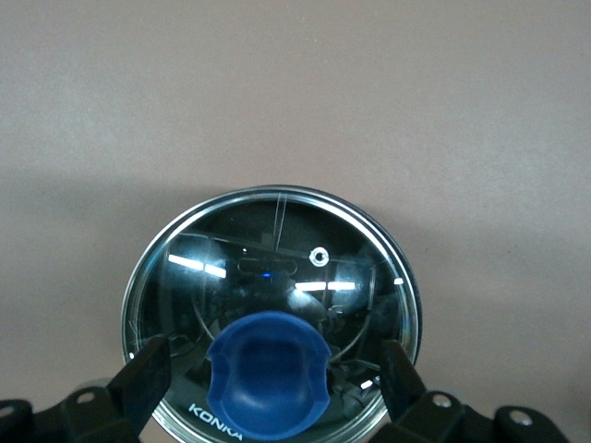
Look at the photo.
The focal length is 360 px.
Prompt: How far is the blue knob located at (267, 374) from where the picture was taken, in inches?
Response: 6.6

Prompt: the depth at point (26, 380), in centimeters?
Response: 29.9

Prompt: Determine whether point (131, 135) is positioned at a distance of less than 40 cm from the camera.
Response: Yes

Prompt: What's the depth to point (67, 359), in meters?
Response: 0.297

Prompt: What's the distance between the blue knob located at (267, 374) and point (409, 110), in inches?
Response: 8.6

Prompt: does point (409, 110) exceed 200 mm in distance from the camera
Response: Yes

